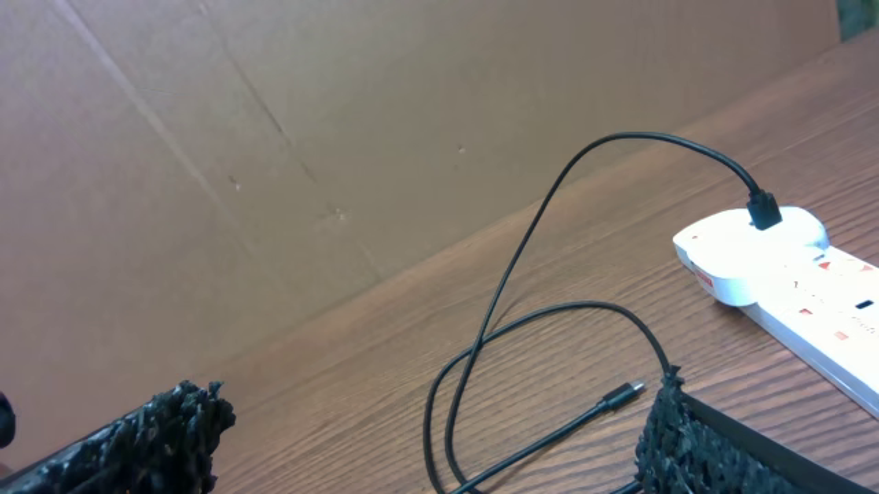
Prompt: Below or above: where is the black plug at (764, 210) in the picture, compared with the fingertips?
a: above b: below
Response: a

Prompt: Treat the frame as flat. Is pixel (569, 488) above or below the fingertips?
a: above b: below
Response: b

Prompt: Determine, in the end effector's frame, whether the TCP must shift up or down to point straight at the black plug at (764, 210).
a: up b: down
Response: b

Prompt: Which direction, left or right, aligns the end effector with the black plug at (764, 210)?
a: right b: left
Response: a

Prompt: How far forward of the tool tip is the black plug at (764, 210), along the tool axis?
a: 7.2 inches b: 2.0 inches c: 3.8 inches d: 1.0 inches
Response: a

